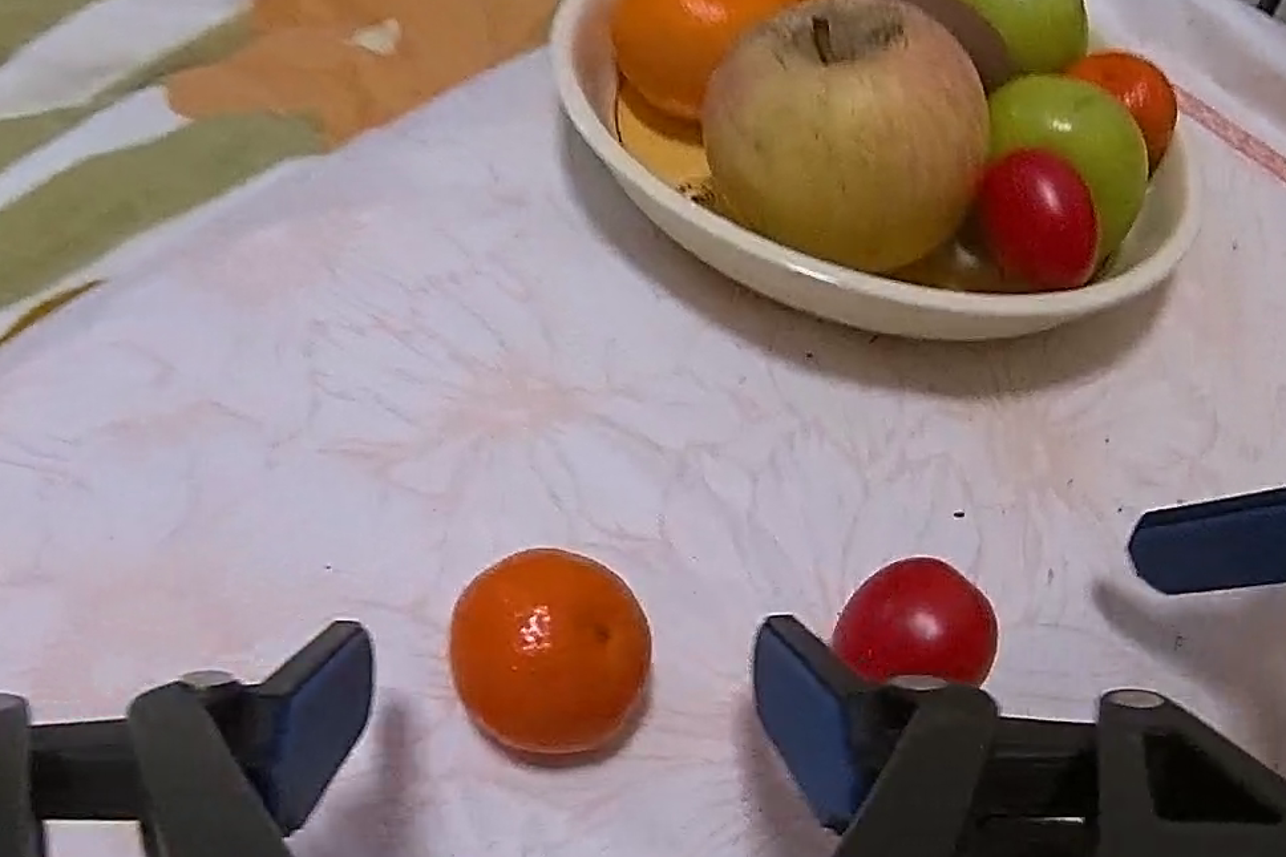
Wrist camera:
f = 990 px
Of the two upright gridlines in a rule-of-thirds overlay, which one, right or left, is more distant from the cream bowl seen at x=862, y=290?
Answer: left
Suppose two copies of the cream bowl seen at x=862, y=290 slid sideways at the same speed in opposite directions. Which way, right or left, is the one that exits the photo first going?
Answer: right
